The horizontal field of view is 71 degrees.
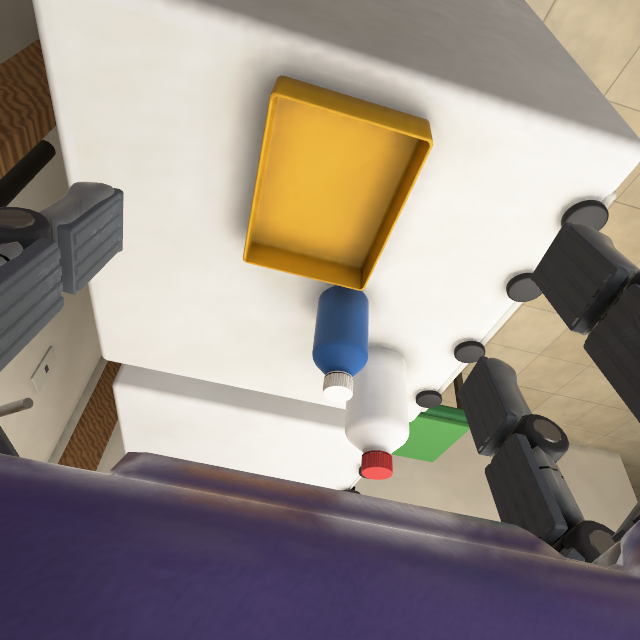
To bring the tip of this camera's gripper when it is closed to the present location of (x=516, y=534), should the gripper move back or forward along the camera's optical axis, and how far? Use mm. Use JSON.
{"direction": "back", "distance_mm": 101}

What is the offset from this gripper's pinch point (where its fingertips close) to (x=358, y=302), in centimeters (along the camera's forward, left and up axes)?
(54.6, -5.9, 1.1)

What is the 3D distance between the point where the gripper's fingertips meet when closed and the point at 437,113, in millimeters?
437

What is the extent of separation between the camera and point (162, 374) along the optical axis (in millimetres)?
1096

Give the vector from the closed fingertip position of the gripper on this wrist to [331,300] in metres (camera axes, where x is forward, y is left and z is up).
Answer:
(0.545, -0.017, 0.014)

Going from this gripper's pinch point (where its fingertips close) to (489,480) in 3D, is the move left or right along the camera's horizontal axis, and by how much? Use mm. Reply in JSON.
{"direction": "right", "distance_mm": 52}

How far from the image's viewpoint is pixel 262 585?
2.7 cm

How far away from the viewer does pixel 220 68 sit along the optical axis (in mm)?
485

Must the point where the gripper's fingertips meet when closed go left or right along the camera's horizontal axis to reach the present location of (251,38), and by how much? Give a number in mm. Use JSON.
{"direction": "left", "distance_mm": 72}

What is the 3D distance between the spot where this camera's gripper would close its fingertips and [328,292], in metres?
0.56

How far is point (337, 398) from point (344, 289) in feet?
0.57

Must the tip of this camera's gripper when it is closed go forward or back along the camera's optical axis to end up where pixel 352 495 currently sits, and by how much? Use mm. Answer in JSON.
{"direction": "back", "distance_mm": 102}

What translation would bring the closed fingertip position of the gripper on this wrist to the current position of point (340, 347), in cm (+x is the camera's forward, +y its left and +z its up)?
(48.5, -2.8, -5.5)

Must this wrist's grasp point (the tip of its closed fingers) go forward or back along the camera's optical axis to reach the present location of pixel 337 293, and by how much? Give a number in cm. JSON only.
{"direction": "forward", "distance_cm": 55.1}

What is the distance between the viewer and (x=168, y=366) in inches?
36.52

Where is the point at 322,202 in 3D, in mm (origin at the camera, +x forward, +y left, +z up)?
(597, -3, 157)

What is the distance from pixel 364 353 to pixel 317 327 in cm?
8.4

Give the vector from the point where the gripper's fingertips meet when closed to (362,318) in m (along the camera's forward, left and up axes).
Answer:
(0.532, -0.064, -0.014)

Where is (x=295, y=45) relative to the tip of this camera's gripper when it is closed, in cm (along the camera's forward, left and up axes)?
(31.8, 2.7, 27.0)

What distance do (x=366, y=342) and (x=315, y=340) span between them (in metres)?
0.08
